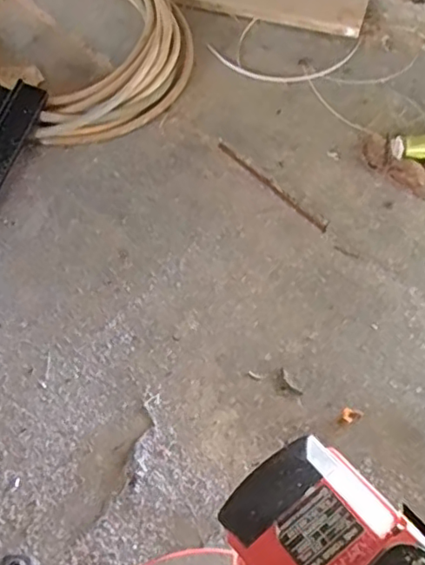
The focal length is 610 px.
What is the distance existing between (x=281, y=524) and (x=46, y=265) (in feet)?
1.65

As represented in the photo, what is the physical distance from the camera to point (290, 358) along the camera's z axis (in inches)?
29.81

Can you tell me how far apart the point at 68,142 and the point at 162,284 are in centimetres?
25.9

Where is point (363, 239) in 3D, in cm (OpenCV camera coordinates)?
(20.5, -5.8, 84.8)

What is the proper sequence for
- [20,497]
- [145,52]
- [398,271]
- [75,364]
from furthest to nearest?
[145,52] > [398,271] > [75,364] > [20,497]

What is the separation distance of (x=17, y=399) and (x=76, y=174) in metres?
0.33

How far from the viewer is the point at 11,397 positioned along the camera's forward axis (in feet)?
2.31

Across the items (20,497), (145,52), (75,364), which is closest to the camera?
(20,497)

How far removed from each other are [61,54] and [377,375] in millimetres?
674

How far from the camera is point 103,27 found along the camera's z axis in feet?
3.29

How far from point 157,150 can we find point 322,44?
0.35 meters

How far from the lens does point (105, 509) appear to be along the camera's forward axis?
648 mm

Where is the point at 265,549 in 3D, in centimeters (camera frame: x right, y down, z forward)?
(3.6, 18.0, 40.3)

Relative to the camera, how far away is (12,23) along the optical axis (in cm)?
97.5

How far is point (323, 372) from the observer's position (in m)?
0.75

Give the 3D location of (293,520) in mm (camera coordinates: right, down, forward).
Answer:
(54, 158, 401)

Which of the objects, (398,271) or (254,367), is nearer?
(254,367)

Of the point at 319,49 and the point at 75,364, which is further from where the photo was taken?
the point at 319,49

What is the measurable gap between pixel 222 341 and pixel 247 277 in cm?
9.9

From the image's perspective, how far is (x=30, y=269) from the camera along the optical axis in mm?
782

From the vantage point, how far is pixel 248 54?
1007 mm

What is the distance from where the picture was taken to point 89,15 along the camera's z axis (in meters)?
1.02

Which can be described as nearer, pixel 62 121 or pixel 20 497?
pixel 20 497
